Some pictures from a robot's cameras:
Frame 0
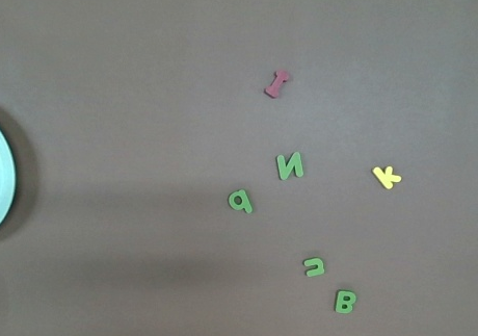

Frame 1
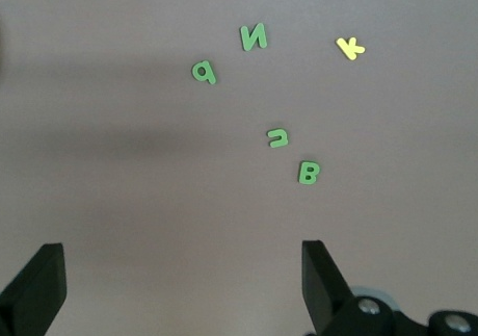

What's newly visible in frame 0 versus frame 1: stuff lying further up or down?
up

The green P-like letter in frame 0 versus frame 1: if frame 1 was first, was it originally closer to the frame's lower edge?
no

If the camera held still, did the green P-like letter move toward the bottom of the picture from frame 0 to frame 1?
no

